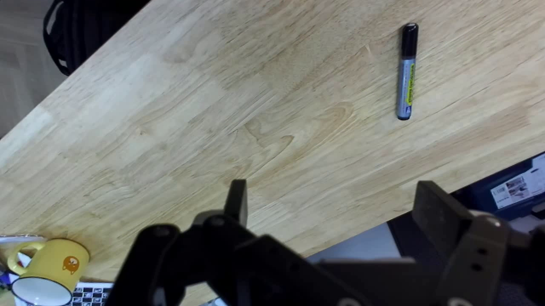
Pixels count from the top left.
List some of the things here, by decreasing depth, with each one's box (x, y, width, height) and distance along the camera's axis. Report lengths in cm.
- black backpack: [43, 0, 106, 76]; 61.9 cm
- yellow mug: [8, 238, 81, 68]; 52.4 cm
- black marker pen: [396, 23, 23, 97]; 36.7 cm

